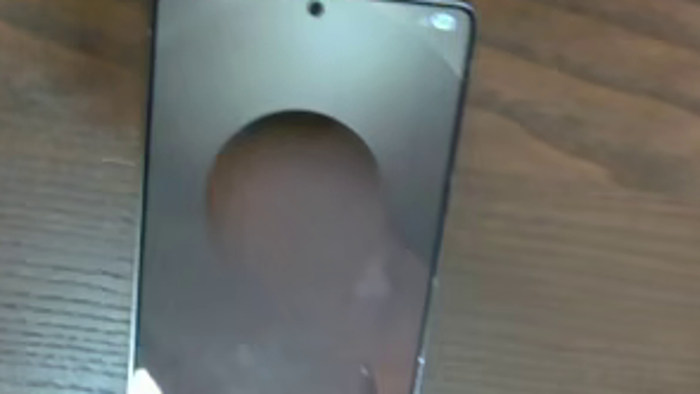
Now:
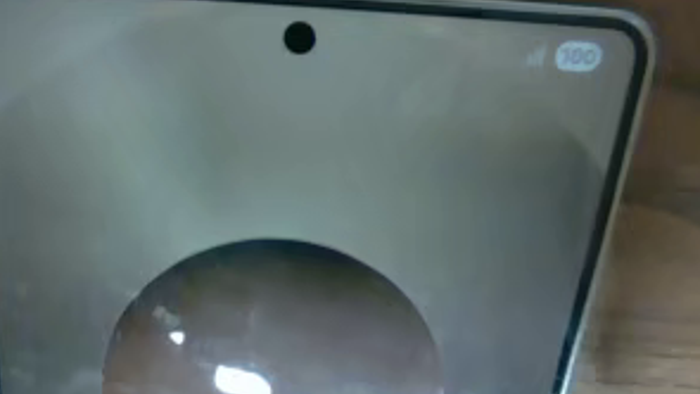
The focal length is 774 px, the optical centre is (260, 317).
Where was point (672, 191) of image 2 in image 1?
[502, 104]
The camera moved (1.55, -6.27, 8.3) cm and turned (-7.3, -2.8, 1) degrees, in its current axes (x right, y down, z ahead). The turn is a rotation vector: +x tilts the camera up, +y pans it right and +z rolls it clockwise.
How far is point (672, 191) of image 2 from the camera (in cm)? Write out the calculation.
Match in image 1: (502, 104)
Lens distortion: small
Without the rotation = (502, 104) rotated by (7.3, 2.8, -1) degrees = (552, -16)
Disparity in y = -16 - 191 = -207 px
Pixels from centre = -16 - 317 = -333 px
Depth = (focal length * move down - pixels from centre * move ahead) / disparity = (774 * (-6.27) - (-333) * 8.3) / (-207) = (-4852.98 - (-2763.9)) / (-207) = -2089.08 / (-207) = 10.1 cm
